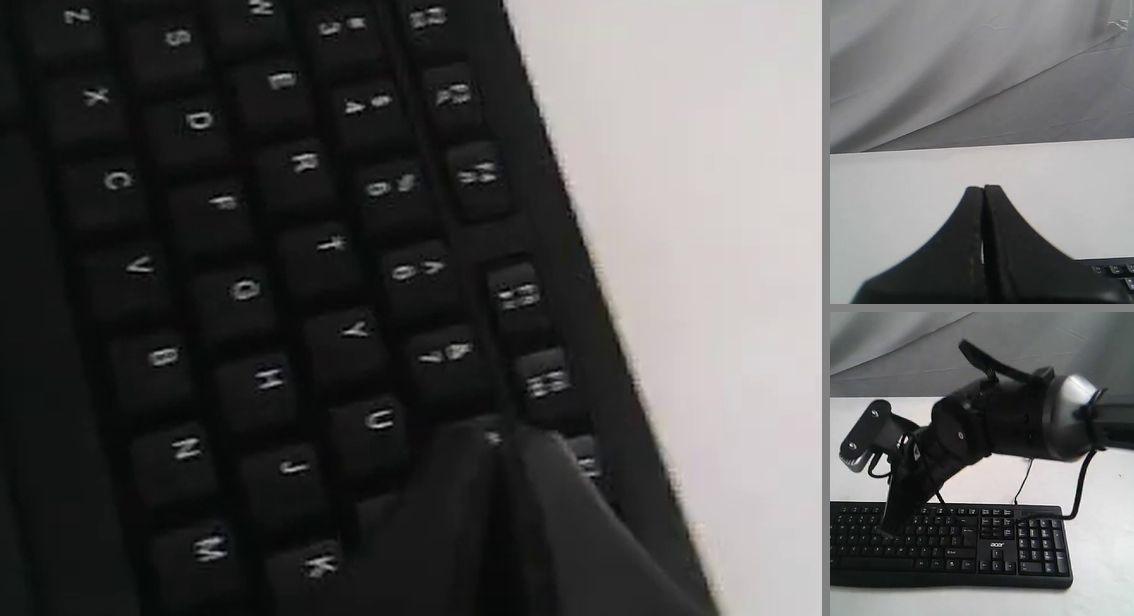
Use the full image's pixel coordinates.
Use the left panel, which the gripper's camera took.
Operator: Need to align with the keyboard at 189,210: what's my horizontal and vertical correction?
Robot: 6.1 cm left, 0.1 cm up.
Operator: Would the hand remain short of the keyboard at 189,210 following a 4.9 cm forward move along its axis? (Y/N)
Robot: Y.
